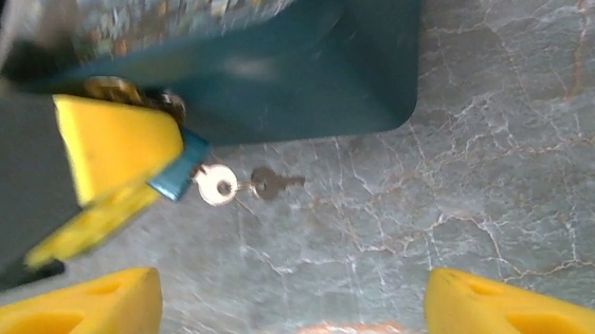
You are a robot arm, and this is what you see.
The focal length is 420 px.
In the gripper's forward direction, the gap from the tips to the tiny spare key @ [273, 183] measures 0.111 m.
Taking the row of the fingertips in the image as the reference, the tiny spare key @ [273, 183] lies above it.
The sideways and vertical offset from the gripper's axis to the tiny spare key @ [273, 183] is 0.010 m to the left and 0.044 m down.
